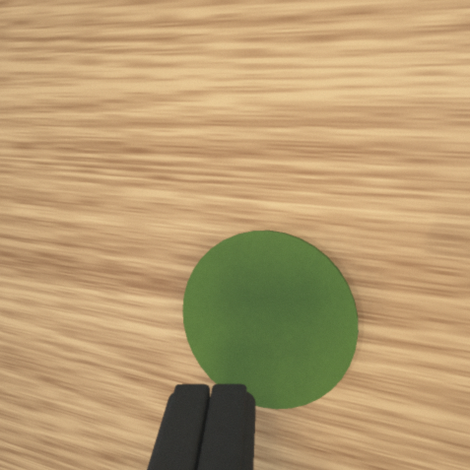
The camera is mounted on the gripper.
finger alignment to the spot at pixel [43, 76] = left by 12.0 cm / up by 7.7 cm
forward reach from fingertips to the coaster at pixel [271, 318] = 8.7 cm
measured fingertip distance to the spot at pixel [70, 308] = 17.8 cm
the coaster left-right offset relative to the gripper = right by 1.6 cm
the spot at pixel [43, 76] along-axis offset from fingertips = 17.2 cm
